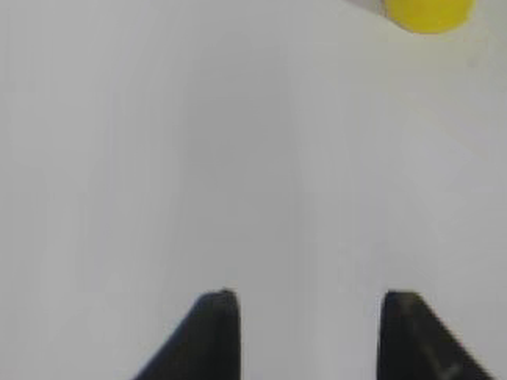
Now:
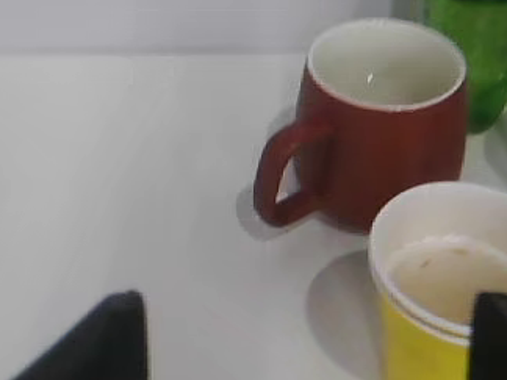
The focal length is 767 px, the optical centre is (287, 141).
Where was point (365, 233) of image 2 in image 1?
out of view
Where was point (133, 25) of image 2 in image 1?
out of view
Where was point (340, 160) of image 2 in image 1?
out of view
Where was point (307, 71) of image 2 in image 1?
out of view
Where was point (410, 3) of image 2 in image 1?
out of view
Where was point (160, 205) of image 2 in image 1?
out of view
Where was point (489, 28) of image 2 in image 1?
out of view
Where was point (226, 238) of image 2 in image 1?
out of view
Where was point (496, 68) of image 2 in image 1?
out of view
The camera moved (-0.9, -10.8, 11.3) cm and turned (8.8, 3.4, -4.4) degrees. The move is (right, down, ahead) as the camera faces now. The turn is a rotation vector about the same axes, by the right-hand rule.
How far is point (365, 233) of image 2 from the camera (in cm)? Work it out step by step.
In image 1: out of view, so can't triangulate
Estimated depth ~ 40.0 cm
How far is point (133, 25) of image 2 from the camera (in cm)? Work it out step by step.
In image 1: out of view, so can't triangulate
Estimated depth ~ 52.3 cm
